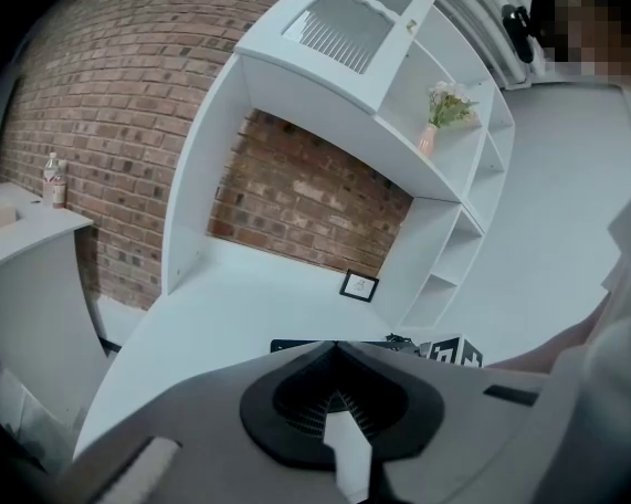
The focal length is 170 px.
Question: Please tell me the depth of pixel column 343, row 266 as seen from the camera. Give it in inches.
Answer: 29.9in

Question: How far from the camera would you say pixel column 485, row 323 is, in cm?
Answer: 47.2cm

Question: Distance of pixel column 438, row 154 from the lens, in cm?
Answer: 53.1cm

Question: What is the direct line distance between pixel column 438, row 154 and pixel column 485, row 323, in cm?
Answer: 75.7cm

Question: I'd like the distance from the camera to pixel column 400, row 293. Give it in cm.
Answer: 57.7cm

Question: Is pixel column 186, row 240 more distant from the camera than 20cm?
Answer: yep

